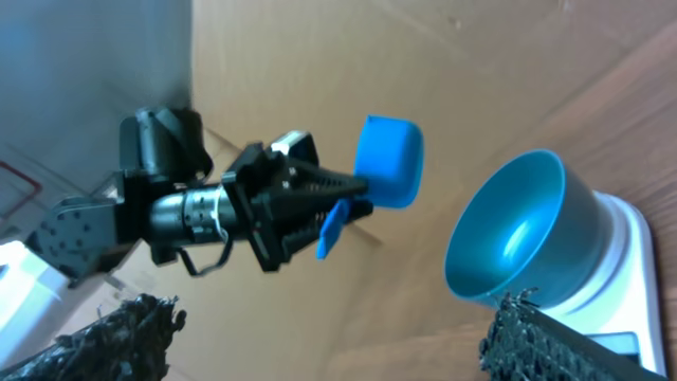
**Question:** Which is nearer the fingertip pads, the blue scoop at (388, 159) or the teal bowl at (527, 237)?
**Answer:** blue scoop

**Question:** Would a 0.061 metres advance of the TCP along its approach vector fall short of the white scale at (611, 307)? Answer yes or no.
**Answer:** yes

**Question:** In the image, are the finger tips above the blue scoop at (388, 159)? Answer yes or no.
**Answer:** no

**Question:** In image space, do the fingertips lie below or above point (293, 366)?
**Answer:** above

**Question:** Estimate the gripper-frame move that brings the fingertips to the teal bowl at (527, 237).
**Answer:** right by 0.211 metres / down by 0.135 metres / forward by 0.252 metres

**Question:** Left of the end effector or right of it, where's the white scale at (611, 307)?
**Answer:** right

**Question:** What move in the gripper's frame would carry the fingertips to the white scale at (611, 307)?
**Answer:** right by 0.215 metres / down by 0.123 metres / forward by 0.133 metres

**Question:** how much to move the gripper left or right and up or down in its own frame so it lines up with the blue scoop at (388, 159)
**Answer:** right by 0.045 metres / down by 0.031 metres

